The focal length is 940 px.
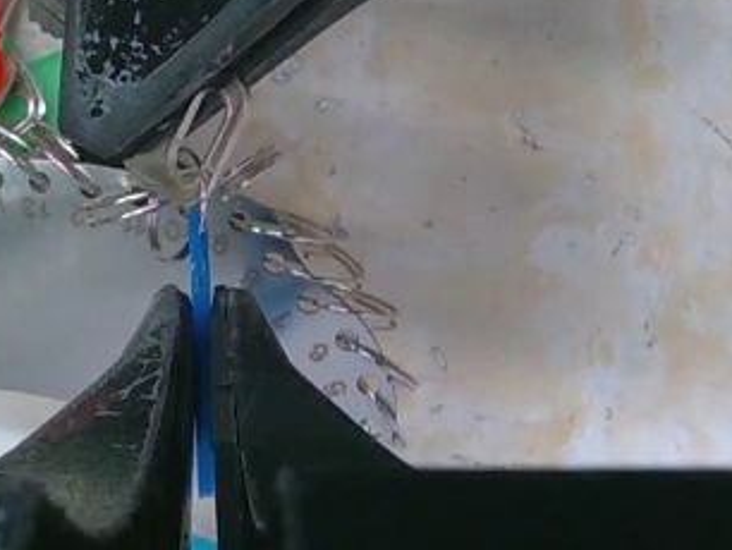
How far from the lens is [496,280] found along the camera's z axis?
9.78 inches

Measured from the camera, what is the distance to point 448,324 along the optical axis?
247mm

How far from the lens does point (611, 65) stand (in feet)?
0.809

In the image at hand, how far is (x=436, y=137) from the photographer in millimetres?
238

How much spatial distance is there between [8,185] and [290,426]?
4.55 inches

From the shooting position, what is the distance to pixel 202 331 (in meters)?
0.131

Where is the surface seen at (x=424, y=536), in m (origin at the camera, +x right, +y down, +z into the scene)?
(0.002, 0.011, 0.040)

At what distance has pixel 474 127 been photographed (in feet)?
0.788

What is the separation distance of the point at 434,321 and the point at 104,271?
0.094 metres

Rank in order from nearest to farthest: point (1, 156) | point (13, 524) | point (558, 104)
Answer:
point (13, 524) → point (1, 156) → point (558, 104)

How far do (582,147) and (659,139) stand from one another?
0.021 m

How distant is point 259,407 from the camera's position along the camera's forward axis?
95mm

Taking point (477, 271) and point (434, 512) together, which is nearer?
point (434, 512)

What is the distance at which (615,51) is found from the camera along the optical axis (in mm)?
246

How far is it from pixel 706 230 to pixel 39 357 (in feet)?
0.570

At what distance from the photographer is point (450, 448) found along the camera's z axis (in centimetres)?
25.3

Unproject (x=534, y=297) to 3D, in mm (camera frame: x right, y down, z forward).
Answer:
(43, 5, 252)

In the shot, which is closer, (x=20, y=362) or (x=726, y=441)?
(x=20, y=362)

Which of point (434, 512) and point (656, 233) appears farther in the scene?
point (656, 233)

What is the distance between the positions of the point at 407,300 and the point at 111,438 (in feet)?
0.523

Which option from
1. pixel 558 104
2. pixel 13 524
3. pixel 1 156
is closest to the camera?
pixel 13 524

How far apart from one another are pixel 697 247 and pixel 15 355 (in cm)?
17.6

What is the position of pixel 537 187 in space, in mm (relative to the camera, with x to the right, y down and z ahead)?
(43, -23, 247)
